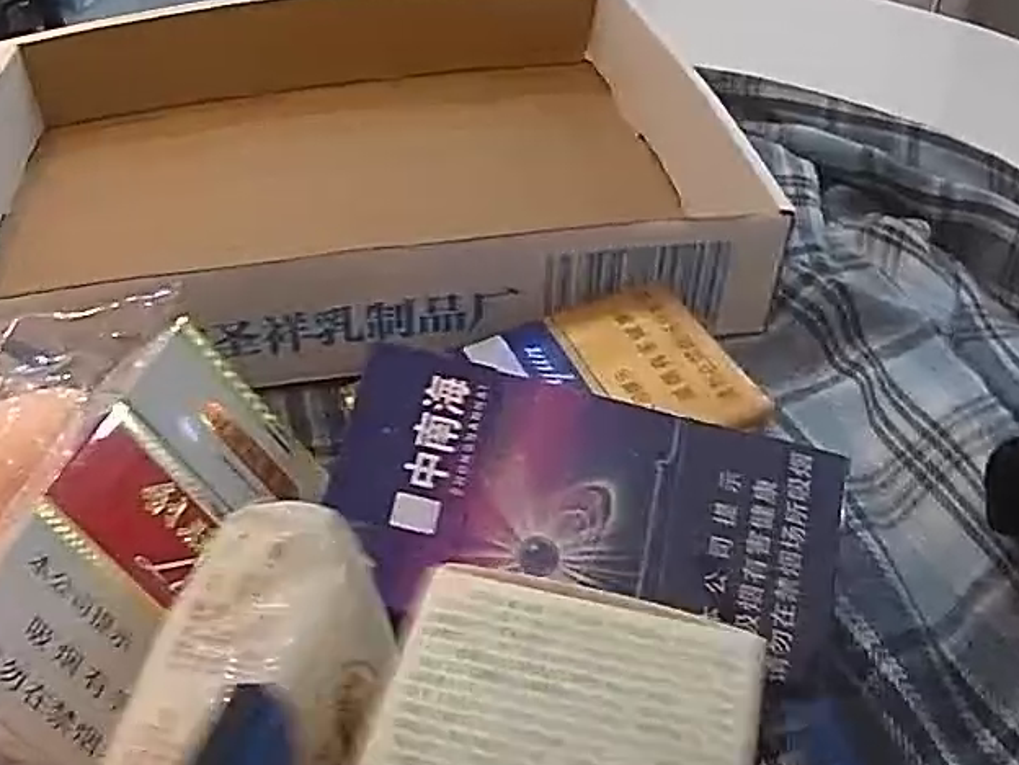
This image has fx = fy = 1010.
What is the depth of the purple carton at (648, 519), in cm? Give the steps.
Real size ≈ 9.6 cm
Edge pixels: (330, 468), (838, 550)
Size in pixels = √((838 − 330)² + (550 − 468)²) = 515 px
Depth = focal length × real size / size in pixels = 1010 × 9.6 / 515 = 18.8 cm
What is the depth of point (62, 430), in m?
0.168
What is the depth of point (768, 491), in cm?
18.8
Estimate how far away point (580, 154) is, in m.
0.337
